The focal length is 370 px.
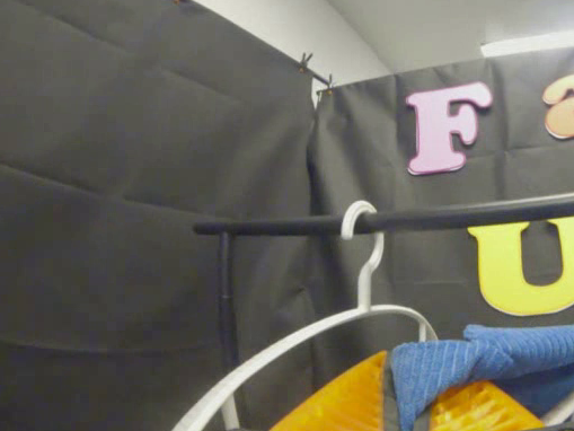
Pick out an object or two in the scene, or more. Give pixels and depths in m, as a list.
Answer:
- black rail (554, 202): 0.183 m

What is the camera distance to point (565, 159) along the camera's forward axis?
710 mm

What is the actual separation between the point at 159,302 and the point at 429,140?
90.2 centimetres

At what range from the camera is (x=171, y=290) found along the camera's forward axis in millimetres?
848

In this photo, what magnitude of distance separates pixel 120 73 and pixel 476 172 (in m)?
1.008

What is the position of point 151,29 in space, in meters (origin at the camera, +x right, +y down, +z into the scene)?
(-0.442, -0.572, 0.882)

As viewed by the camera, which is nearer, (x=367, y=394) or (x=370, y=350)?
(x=367, y=394)

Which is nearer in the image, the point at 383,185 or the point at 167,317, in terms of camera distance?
the point at 167,317

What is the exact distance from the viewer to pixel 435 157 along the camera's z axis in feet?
3.139

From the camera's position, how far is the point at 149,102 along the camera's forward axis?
0.874m

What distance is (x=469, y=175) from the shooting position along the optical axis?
0.880 m

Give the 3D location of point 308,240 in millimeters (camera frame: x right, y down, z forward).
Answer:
(62, 86, 1082)

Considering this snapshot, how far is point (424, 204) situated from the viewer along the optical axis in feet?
3.068

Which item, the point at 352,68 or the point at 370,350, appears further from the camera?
the point at 352,68

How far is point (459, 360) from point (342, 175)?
1044 millimetres

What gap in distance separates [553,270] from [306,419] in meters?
0.821

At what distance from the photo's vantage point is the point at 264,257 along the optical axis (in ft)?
3.411

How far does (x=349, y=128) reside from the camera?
3.851 ft
